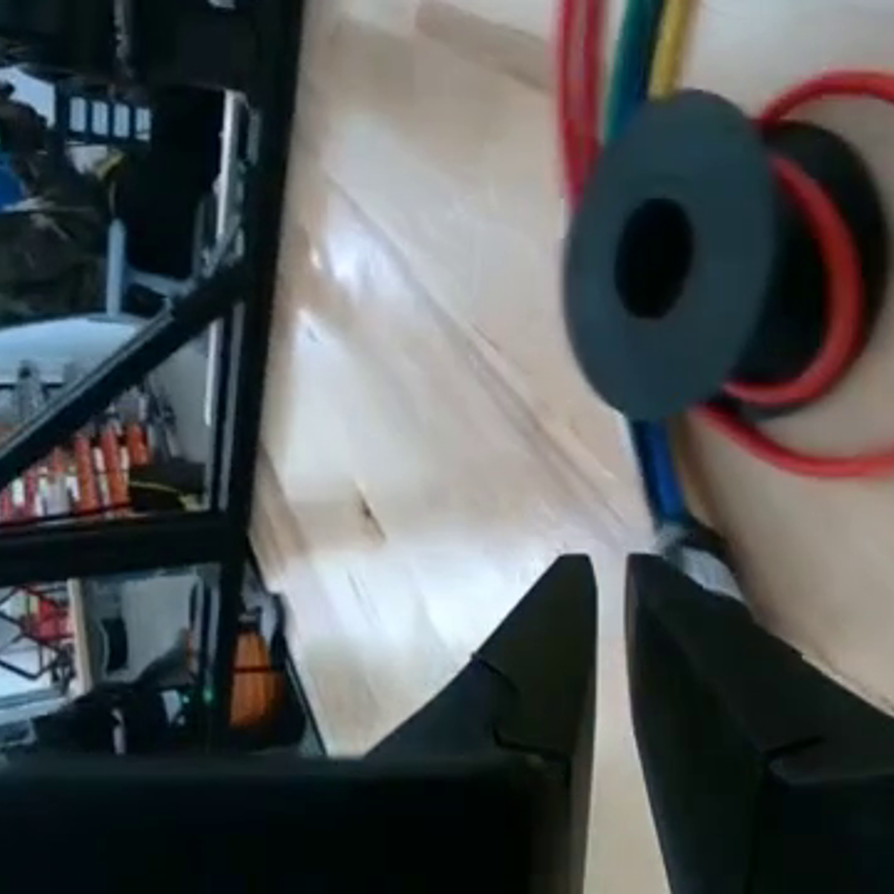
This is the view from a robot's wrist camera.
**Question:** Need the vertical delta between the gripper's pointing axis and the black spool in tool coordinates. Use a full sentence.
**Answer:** In the end effector frame, the vertical misalignment between the approach axis and the black spool is 3.1 centimeters up.

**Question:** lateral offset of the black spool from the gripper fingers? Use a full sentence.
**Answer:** To be in line with the black spool, the fingertips should slide 2.1 centimeters to the right.

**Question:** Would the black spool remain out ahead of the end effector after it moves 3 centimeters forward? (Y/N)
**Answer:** Y

